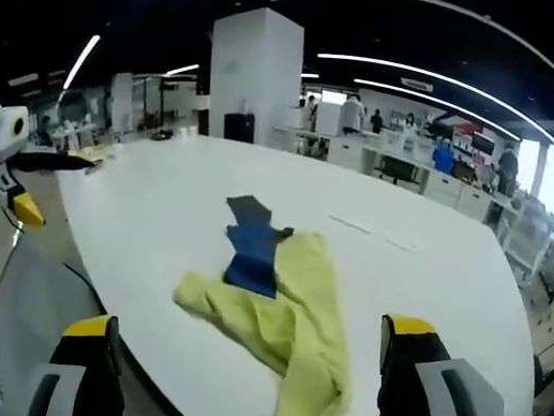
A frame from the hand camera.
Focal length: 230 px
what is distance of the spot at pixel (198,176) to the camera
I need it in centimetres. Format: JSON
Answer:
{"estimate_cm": 82.2}
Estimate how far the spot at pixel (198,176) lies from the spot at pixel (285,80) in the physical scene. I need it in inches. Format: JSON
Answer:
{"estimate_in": 113.5}
